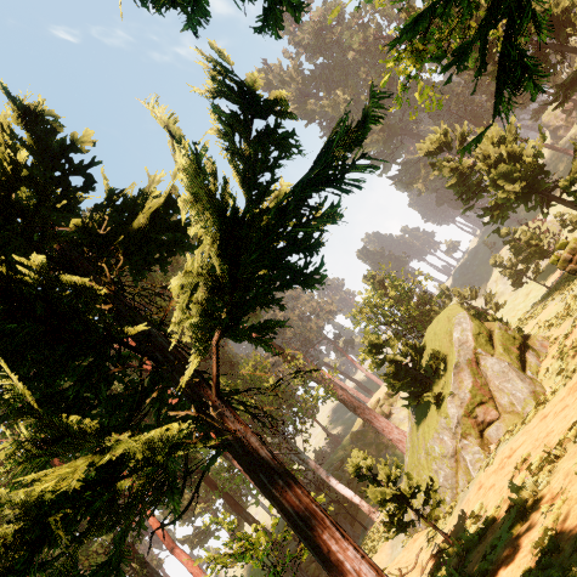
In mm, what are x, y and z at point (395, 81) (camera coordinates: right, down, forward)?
(18812, -36270, 66197)

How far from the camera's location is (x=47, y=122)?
6.32m

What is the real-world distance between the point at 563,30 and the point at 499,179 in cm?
1837

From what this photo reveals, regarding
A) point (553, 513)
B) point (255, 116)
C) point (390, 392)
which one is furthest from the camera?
point (390, 392)

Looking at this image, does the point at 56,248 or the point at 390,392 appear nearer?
the point at 56,248

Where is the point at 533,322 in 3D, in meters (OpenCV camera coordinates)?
(14.51, 1.95, 22.46)

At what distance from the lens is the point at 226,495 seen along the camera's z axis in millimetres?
33897

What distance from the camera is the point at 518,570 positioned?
5.55 meters

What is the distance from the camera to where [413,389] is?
20.4m

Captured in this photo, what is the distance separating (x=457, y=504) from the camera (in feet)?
45.1

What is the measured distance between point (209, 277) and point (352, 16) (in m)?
76.4

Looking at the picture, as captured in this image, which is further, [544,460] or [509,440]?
[509,440]

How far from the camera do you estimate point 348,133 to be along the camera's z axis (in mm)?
3525

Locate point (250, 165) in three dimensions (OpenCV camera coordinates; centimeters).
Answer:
(-35, -117, 364)

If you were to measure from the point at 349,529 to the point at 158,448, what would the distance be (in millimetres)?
43842

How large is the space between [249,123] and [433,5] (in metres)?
1.70

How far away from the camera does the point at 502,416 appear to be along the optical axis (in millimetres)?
14451

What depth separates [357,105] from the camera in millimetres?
73309

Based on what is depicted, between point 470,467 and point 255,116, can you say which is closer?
point 255,116

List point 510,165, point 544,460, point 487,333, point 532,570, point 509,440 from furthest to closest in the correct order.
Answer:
point 510,165 > point 487,333 > point 509,440 > point 544,460 > point 532,570

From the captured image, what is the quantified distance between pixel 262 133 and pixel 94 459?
2.96 metres

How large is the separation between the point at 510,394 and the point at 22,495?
15772mm

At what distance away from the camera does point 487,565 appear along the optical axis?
6659 mm
